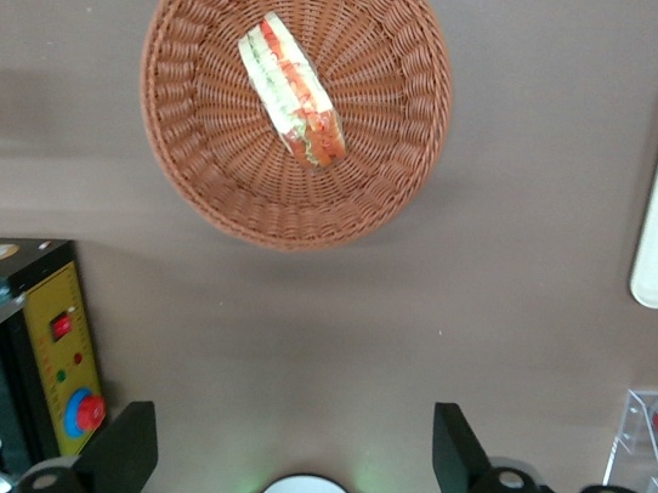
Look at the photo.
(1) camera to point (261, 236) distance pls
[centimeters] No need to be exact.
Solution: 49 cm
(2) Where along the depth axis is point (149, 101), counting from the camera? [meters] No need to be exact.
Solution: 0.45 m
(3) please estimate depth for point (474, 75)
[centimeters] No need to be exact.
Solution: 48 cm
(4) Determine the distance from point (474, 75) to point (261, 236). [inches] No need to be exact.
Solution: 11 in
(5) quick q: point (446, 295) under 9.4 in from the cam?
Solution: no
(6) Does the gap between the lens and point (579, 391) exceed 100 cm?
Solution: no
